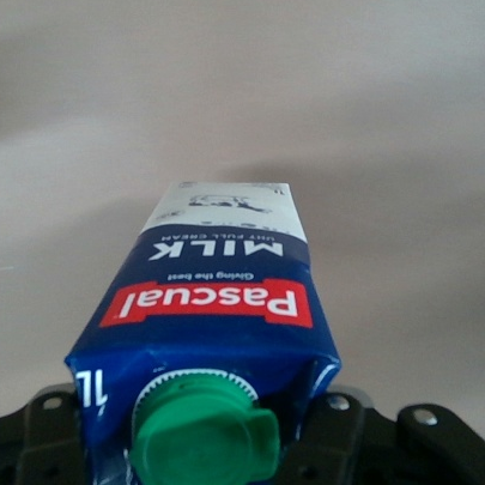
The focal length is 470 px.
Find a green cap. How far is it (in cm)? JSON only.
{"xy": [202, 434], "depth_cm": 10.4}
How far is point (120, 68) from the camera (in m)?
0.37
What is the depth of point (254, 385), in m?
0.11
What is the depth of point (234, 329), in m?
0.12
